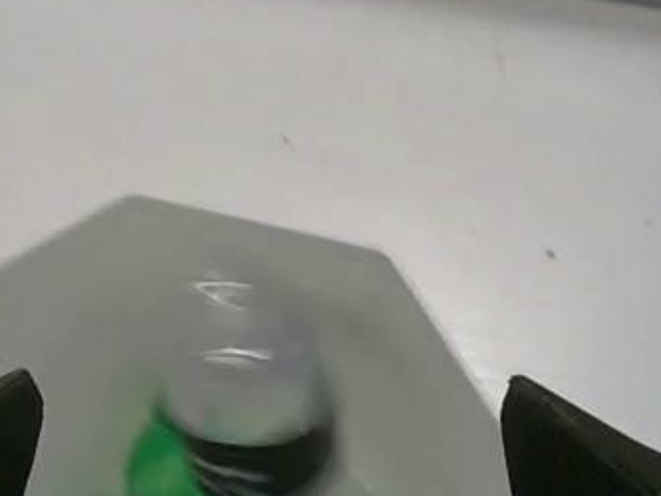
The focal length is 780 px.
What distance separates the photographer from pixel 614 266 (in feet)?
1.760

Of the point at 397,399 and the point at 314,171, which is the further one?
the point at 314,171

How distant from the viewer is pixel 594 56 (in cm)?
59.7

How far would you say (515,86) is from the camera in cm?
58.9

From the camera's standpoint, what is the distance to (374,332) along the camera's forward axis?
0.523 m

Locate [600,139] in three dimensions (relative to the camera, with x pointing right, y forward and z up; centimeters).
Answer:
(19.3, 57.2, 7.7)

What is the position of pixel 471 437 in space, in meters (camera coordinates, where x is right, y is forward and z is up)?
(0.090, 0.496, -0.122)

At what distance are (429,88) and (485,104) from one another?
0.139 ft

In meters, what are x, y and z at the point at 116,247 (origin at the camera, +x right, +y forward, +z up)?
(-0.153, 0.549, 0.000)

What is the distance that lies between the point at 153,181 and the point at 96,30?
0.467ft

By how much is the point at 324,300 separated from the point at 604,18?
30.7 cm

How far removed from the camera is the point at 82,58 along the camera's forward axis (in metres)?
0.606

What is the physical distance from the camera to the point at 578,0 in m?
0.615

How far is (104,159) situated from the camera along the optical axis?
1.882 feet

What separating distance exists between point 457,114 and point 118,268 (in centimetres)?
27.0

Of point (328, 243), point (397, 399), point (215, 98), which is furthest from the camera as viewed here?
point (215, 98)

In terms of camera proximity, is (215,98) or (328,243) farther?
(215,98)

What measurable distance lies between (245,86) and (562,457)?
0.512 m

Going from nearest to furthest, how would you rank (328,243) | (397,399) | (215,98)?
(397,399), (328,243), (215,98)

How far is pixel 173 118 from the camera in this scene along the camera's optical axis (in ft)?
1.919

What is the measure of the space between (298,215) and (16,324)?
211 mm

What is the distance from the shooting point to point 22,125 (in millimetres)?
586

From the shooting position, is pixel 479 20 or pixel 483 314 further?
pixel 479 20
